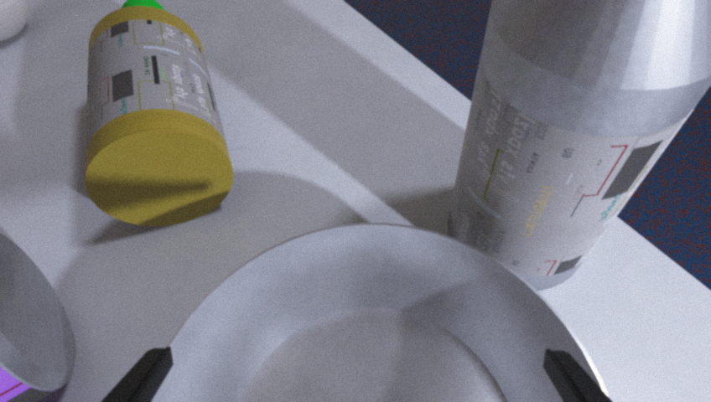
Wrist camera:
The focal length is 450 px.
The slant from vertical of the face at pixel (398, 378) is 90°.
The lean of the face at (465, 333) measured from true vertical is 36°.
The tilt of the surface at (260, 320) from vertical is 29°.
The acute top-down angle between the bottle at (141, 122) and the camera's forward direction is 16°.
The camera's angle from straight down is 37°.
